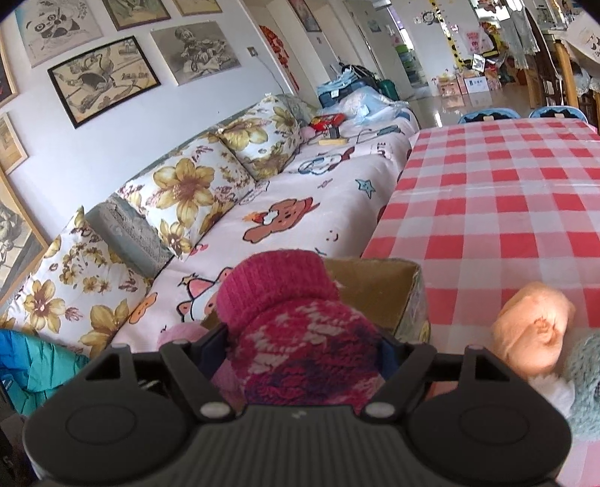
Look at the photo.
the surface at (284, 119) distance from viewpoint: 49.5in
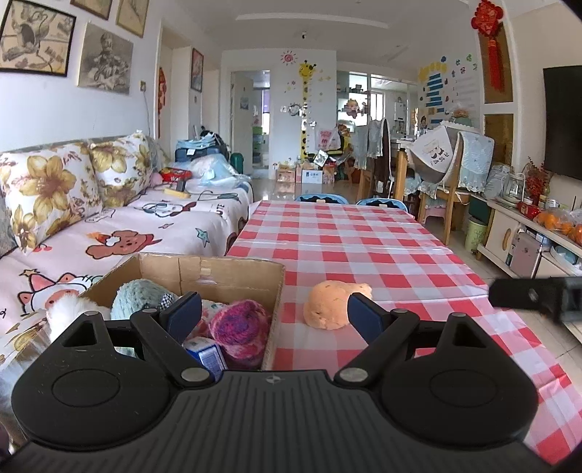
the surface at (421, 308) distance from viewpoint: 14.3in
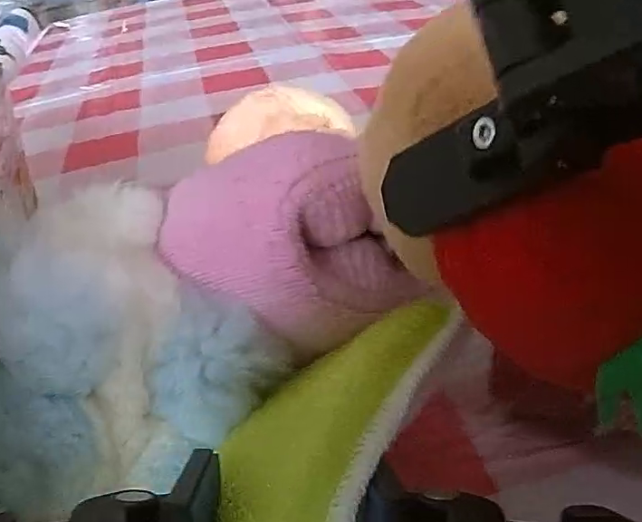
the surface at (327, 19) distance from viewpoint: 23.7in
